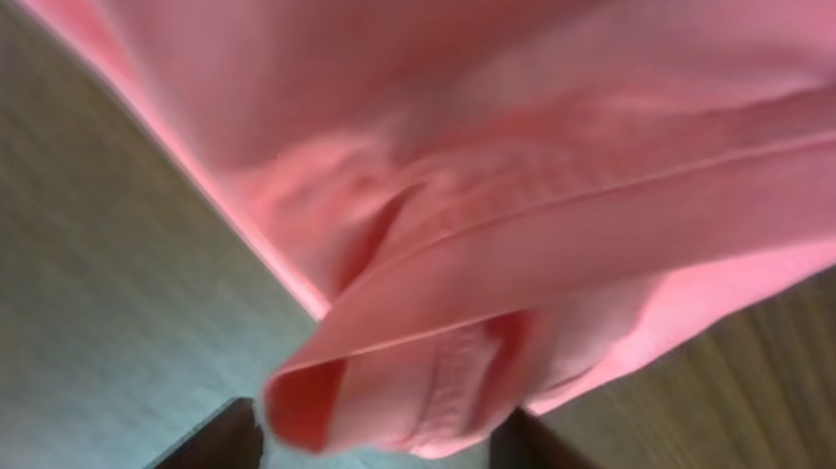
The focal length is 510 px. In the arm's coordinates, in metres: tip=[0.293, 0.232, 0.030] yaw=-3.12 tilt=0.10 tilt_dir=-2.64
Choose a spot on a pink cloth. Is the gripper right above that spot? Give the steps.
Pink cloth: at (531, 153)
Where the gripper would land: (359, 316)
Error right in the picture ≈ 0.028 m
Error up in the picture ≈ 0.049 m
Picture right, in the arm's axes = (cos(yaw), sin(yaw)) = (cos(-3.12), sin(-3.12)) = (-1.000, -0.022)
Picture up, in the arm's axes = (-sin(yaw), cos(yaw)) = (0.022, -1.000)
Move = error right · picture right + error up · picture up = 0.028 · (-1.000, -0.022) + 0.049 · (0.022, -1.000) = (-0.027, -0.050) m
Goal = tip + move = (0.293, 0.232) + (-0.027, -0.050) = (0.266, 0.182) m
Distance to move = √((-0.027)² + (-0.050)²) = 0.057 m
Lined up (within 0.02 m)? 0.057 ≥ 0.02, so no
